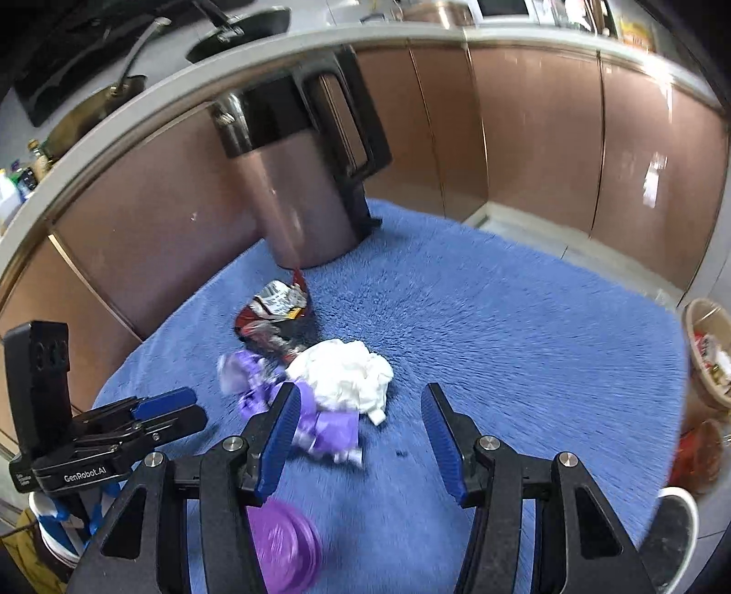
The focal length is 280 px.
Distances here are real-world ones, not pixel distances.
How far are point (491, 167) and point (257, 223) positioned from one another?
93.5cm

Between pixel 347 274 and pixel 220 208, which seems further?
pixel 220 208

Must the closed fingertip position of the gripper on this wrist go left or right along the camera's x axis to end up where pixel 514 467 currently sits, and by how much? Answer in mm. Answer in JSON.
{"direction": "right", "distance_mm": 42}

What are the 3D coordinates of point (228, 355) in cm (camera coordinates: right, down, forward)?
(-10.7, 3.0, 20.7)

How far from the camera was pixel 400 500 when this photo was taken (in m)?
0.154

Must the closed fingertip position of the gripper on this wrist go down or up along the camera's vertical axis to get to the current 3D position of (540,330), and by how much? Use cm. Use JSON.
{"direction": "up", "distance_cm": 2.6}

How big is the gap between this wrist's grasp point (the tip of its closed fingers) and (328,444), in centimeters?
6.1

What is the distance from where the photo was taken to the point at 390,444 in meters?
0.182

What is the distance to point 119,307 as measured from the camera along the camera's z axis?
365 mm

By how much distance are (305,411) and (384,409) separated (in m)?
0.055

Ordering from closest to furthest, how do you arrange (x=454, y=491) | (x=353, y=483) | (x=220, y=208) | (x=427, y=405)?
1. (x=454, y=491)
2. (x=427, y=405)
3. (x=353, y=483)
4. (x=220, y=208)

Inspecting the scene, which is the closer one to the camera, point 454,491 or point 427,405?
point 454,491

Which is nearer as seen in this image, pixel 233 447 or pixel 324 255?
pixel 233 447

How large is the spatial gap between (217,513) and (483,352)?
20.7 cm

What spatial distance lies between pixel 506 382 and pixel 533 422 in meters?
0.038

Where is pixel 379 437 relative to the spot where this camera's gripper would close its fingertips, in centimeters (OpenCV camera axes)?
(1.2, 4.9, 5.9)

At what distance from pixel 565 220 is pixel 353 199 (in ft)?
2.931

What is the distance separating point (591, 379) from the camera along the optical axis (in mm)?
158

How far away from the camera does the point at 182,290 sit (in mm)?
446

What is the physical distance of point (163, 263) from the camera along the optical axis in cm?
39.8

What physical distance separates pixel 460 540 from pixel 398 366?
142 mm

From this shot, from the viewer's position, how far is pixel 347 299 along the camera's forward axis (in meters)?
0.289

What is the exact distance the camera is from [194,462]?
6.7 cm

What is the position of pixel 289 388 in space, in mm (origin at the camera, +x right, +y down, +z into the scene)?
(-30, 30, 114)

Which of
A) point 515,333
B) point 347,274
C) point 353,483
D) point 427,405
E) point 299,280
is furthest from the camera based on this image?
point 347,274

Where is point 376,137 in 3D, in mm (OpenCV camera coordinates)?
(15, -184, 245)

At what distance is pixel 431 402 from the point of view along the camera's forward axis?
0.350 feet
